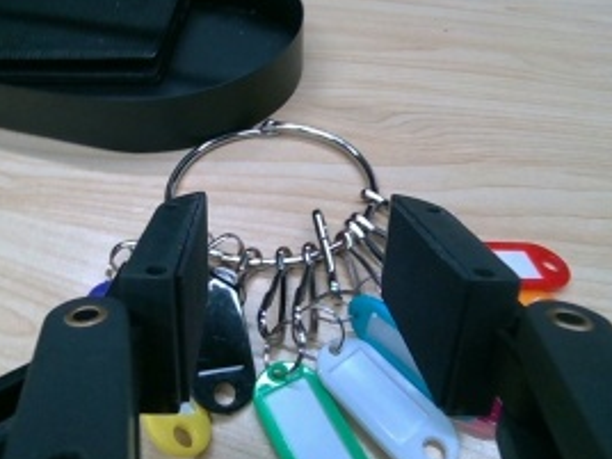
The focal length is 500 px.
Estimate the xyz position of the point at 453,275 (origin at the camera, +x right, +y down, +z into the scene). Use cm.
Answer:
(2.3, 0.7, 8.0)

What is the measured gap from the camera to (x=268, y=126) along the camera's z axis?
9.26 inches

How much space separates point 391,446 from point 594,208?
13.3 centimetres

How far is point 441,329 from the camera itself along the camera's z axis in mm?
84

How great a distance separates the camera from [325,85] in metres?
0.267

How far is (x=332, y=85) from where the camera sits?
0.267m

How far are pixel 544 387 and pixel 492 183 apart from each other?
16.4cm

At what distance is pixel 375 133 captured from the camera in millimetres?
239

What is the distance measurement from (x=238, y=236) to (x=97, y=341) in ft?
0.435

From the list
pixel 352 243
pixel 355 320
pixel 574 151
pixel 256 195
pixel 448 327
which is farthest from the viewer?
pixel 574 151

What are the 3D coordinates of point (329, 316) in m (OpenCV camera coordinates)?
(0.008, 0.029, 0.169)

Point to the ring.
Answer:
(270, 158)

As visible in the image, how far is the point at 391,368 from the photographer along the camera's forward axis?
0.155 metres

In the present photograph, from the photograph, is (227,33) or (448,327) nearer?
(448,327)

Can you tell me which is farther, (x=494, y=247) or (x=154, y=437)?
(x=494, y=247)

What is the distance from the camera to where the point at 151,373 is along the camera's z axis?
0.249 ft

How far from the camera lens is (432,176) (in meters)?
0.220

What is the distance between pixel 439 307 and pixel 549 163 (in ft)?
0.556
